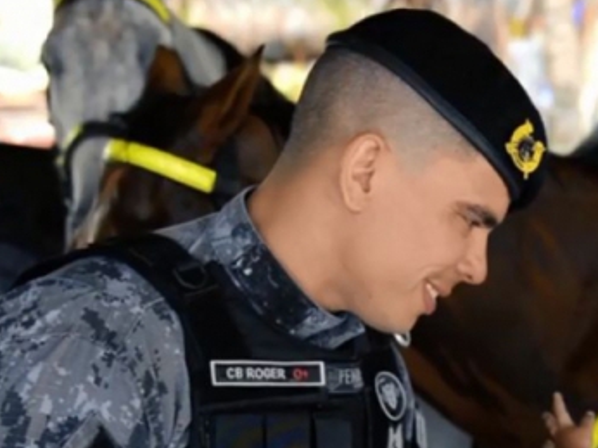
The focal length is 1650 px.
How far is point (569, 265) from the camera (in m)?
2.226
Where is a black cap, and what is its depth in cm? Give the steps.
Pixel: (458, 89)
Edges: (374, 14), (541, 163)
Apparent span = √((541 − 374)² + (163 − 14)²) = 224 px
Real span ≈ 18.7 cm
Distance = focal length × real span ÷ apparent span = 1650 × 18.7 ÷ 224 = 137.7 cm
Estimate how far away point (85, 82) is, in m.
2.455
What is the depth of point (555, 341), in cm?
224.2
